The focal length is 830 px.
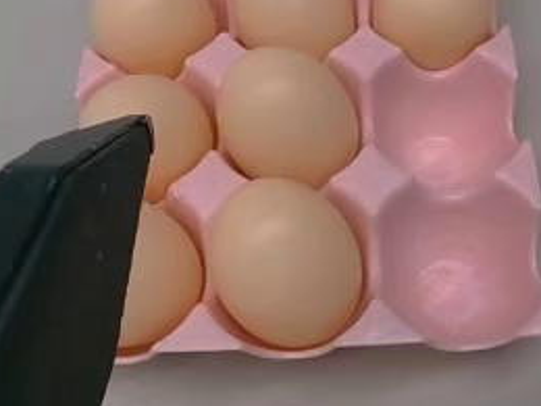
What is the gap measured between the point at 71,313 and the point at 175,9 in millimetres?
188

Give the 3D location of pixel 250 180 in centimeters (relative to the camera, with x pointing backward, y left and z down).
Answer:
(-23.0, 0.5, -0.7)

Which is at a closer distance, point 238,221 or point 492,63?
point 238,221

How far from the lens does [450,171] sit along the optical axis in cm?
24.8

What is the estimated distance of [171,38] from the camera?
0.826 feet

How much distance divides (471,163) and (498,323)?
55 millimetres

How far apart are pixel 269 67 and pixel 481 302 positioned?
8.6 cm

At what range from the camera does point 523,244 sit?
216 mm

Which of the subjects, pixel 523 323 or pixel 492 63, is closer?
pixel 523 323

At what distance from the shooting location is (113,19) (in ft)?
0.819

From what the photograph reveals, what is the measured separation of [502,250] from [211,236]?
7.9 cm

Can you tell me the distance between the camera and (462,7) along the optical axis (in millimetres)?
237

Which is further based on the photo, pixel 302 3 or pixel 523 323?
pixel 302 3

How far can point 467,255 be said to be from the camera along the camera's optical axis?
23.1cm

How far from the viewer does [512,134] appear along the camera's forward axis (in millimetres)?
237

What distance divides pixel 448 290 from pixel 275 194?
5.9 centimetres

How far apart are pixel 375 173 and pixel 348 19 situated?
62 millimetres

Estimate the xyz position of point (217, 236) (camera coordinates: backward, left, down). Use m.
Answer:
(-0.207, 0.013, 0.008)

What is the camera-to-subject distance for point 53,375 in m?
0.075

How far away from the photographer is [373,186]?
0.217 meters

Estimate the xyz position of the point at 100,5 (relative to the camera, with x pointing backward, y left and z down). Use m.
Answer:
(-0.250, 0.051, -0.061)
